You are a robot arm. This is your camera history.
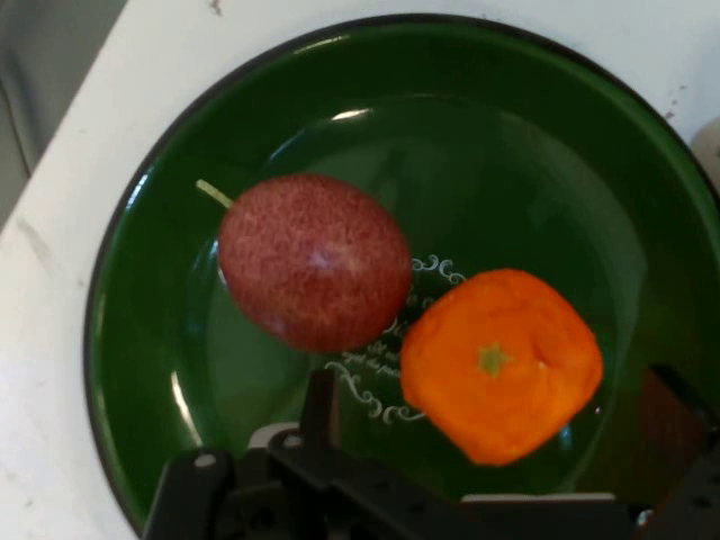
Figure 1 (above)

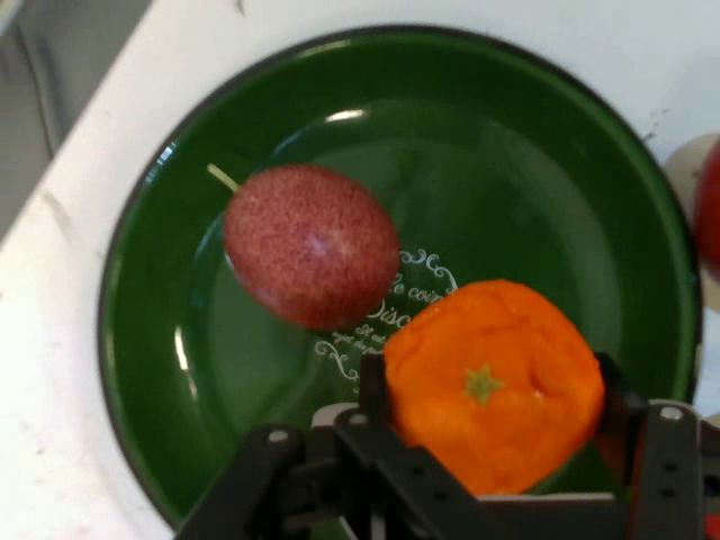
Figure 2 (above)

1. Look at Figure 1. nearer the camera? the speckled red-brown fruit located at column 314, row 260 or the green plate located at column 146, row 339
the speckled red-brown fruit
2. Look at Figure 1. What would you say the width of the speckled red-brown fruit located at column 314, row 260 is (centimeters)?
6.4cm
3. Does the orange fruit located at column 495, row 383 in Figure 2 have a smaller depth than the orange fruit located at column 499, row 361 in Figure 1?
yes
